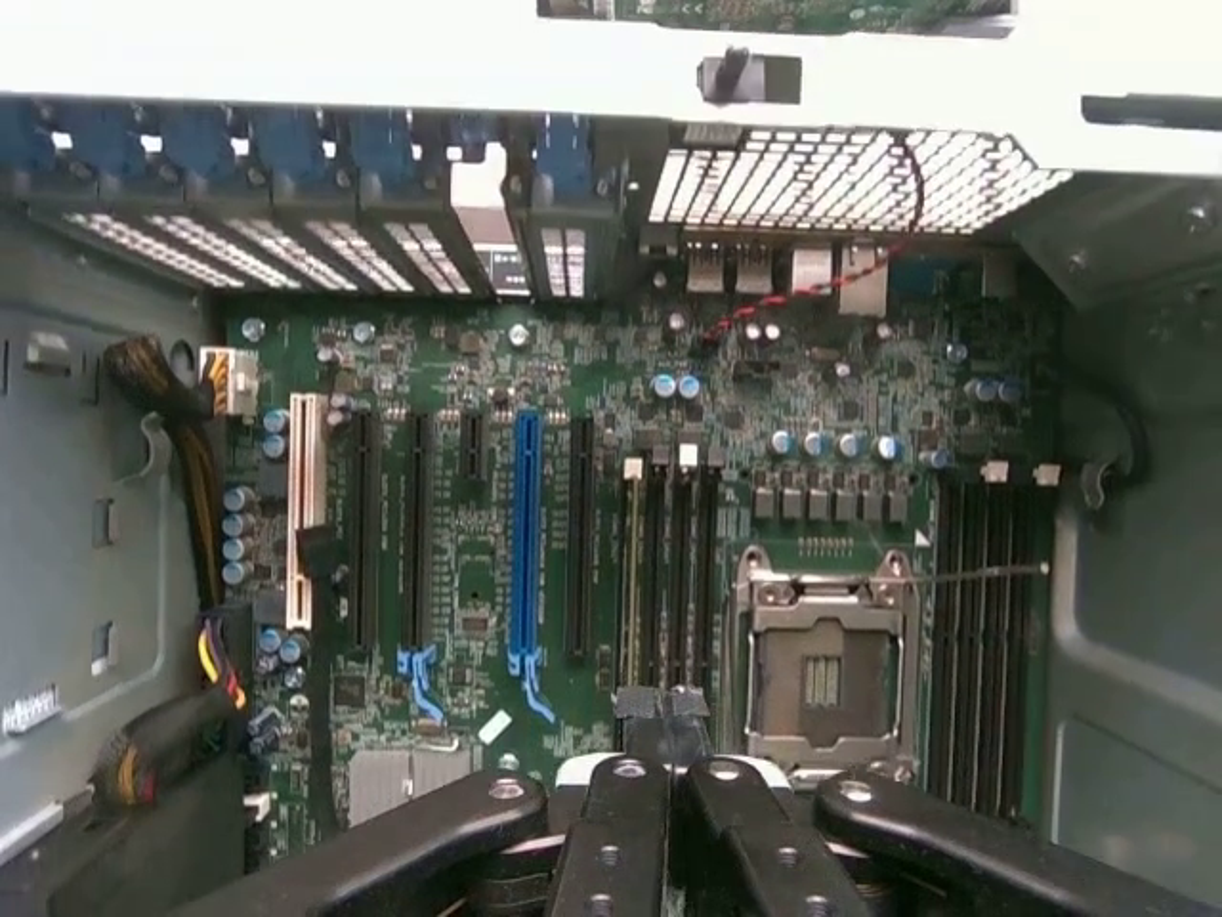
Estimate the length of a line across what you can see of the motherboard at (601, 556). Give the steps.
True span ≈ 27.5 cm
Endpoints: (226, 579), (939, 537)
Span in pixels = √((939 − 226)² + (579 − 537)²) = 714 px
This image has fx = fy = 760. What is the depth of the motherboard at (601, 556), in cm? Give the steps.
Distance = focal length × true span ÷ span in pixels = 760 × 27.5 ÷ 714 = 29.3 cm
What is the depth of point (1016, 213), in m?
0.233
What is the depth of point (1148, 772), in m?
0.250
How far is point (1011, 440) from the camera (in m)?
0.296
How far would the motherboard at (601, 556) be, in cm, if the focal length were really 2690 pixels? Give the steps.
Distance = focal length × true span ÷ span in pixels = 2690 × 27.5 ÷ 714 = 103.6 cm
